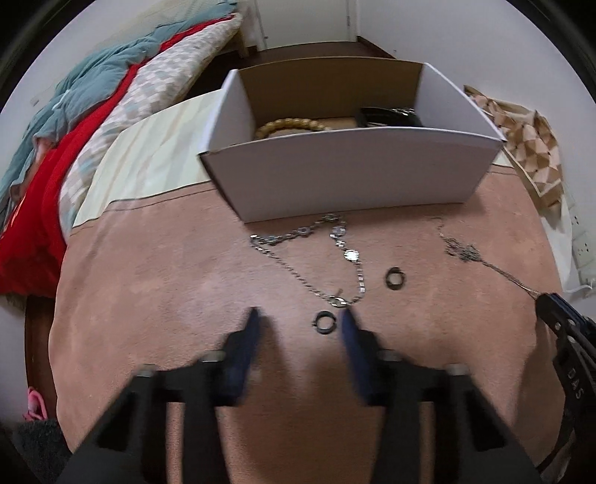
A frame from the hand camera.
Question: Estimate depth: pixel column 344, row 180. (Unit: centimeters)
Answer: 12.6

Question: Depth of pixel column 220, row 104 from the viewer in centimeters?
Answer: 11.7

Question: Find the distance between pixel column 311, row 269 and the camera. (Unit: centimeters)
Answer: 14.4

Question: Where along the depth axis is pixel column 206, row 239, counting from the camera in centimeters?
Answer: 16.2

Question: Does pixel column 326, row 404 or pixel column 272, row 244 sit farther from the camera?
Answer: pixel column 272, row 244

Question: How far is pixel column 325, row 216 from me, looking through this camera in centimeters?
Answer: 15.7

